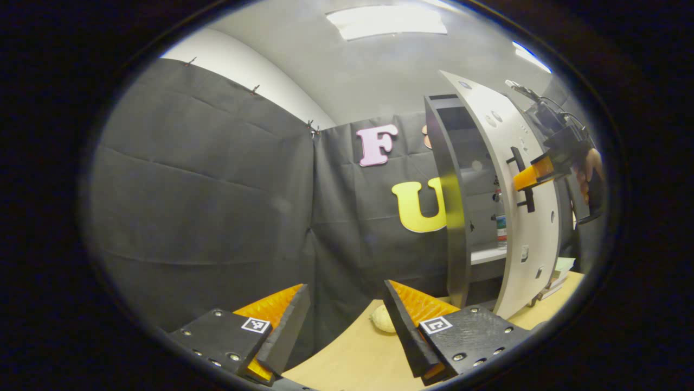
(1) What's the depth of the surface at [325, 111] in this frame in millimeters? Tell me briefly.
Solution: It's roughly 2560mm from the lens.
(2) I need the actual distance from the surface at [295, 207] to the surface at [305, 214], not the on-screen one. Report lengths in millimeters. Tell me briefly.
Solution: My estimate is 101mm.
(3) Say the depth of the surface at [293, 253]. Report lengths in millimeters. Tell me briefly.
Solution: The camera is 886mm from the surface at [293, 253].
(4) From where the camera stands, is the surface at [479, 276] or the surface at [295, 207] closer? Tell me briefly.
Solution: The surface at [479, 276] is nearer.
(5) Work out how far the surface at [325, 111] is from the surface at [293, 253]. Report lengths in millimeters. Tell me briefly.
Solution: Roughly 2602mm in a straight line.
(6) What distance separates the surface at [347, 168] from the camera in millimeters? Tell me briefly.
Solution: Roughly 1125mm.
